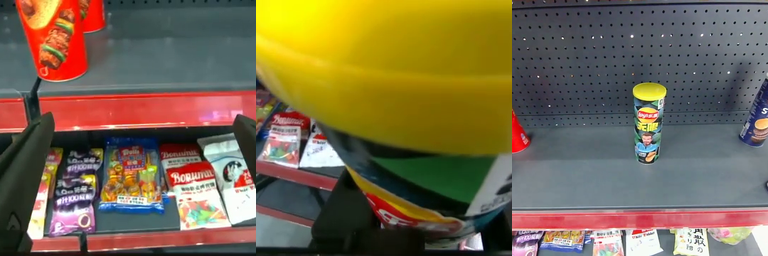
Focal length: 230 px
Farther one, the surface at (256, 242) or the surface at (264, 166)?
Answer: The surface at (256, 242)
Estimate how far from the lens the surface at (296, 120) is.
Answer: Roughly 28.3 inches
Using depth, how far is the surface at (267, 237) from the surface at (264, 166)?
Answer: Roughly 22.5 inches
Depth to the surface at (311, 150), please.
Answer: Roughly 26.6 inches
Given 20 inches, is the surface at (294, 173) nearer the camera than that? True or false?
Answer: False
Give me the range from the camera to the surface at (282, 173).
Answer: Roughly 27.6 inches
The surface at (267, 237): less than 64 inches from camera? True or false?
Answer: True
